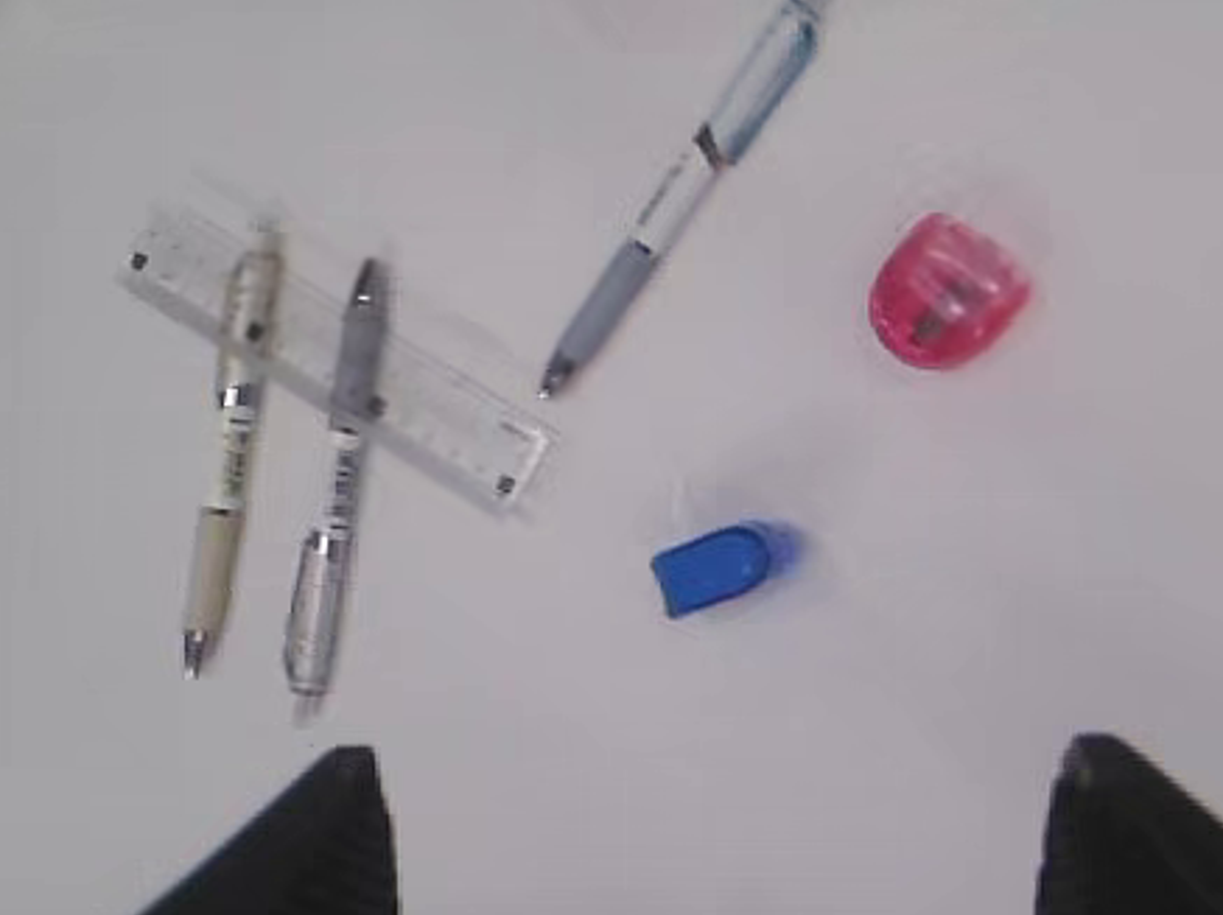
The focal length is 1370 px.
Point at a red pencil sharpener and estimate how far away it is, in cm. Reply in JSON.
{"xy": [950, 292], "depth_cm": 38.0}
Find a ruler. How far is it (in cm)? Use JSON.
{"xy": [446, 421], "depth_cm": 43.4}
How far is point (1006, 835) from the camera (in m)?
0.388
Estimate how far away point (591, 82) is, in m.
0.427
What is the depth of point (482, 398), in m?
0.432
